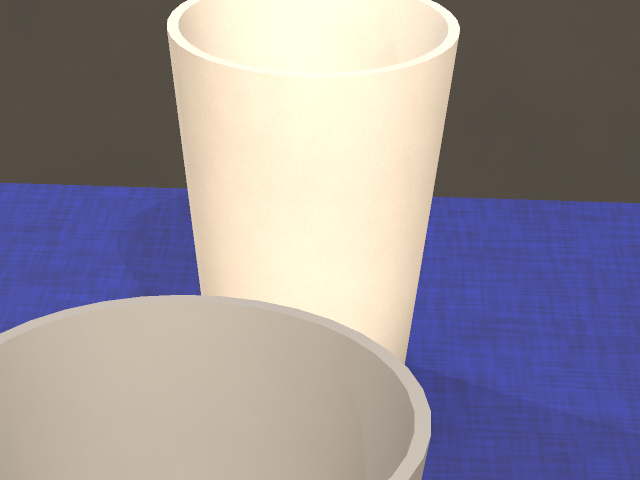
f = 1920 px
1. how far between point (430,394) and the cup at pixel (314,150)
About 10.0 cm apart.
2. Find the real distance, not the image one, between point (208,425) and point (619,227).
Around 28.8 cm.
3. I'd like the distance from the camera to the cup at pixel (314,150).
Roughly 47.9 cm.
